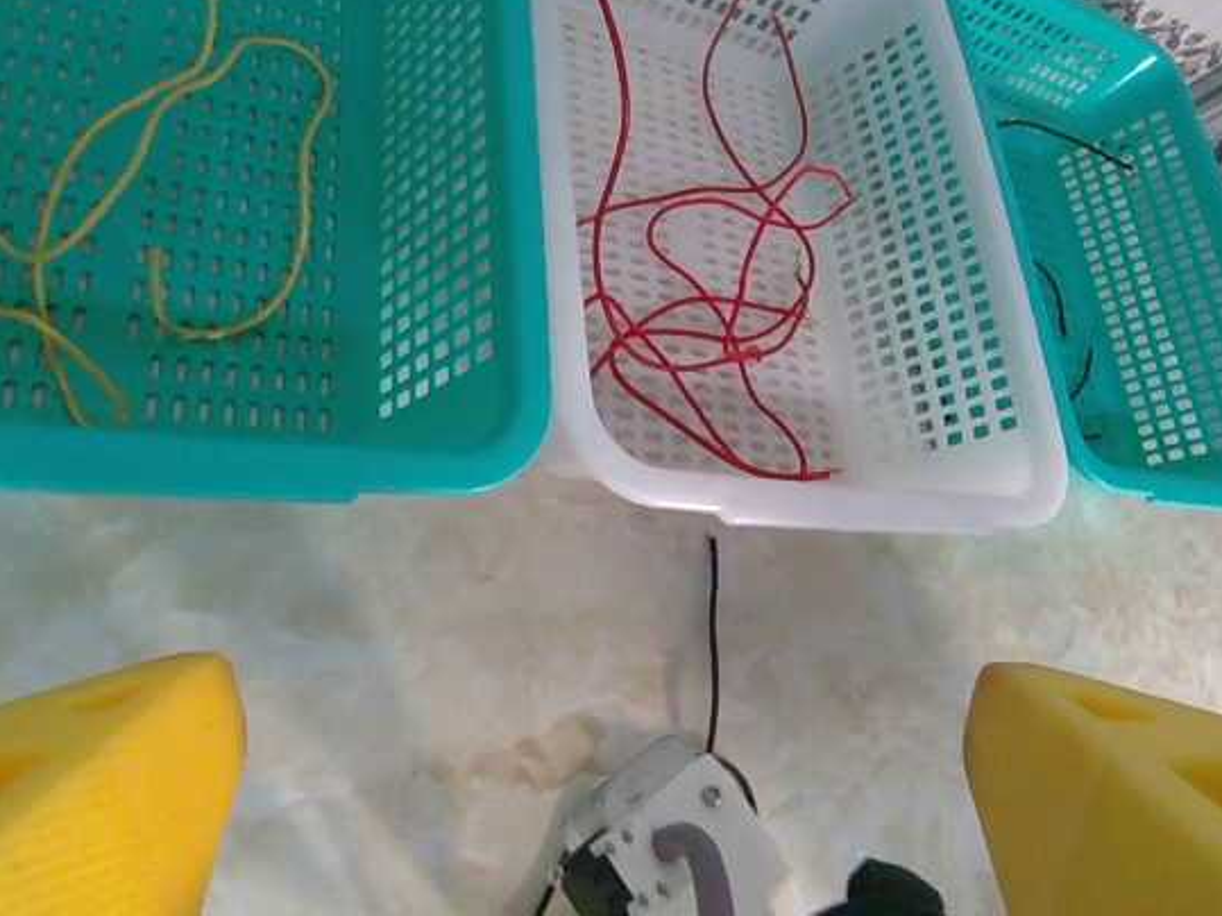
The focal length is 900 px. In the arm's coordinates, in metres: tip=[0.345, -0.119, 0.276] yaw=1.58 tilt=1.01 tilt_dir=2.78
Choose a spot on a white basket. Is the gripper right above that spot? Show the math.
White basket: at (912, 388)
Spot straight below the gripper: (208, 775)
Offset right in the image ~ 0.305 m
Offset up in the image ~ 0.194 m
Image right, in the arm's axes = (cos(yaw), sin(yaw)) = (cos(1.58), sin(1.58)) = (-0.009, 1.000)
Image up, in the arm's axes = (-sin(yaw), cos(yaw)) = (-1.000, -0.009)
Move = offset right * image right + offset up * image up = 0.305 * (-0.009, 1.000) + 0.194 * (-1.000, -0.009) = (-0.197, 0.303) m
Goal = tip + move = (0.345, -0.119) + (-0.197, 0.303) = (0.148, 0.184) m
Distance to move = sqrt((-0.197)**2 + 0.303**2) = 0.361 m
Lined up (within 0.02 m)? 0.361 >= 0.02, so no
